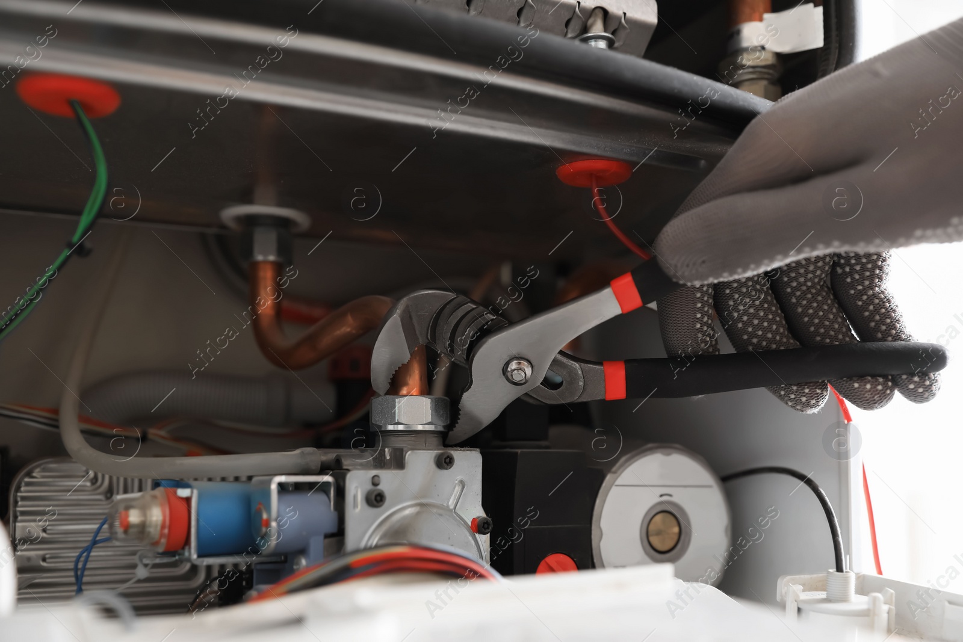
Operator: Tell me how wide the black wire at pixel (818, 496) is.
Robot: 5 millimeters
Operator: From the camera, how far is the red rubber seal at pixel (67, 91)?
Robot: 329 millimeters
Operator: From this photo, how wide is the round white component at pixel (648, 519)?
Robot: 75 millimeters
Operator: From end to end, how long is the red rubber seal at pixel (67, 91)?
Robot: 41 millimeters
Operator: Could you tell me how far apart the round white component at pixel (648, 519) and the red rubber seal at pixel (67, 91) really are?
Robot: 346 millimeters
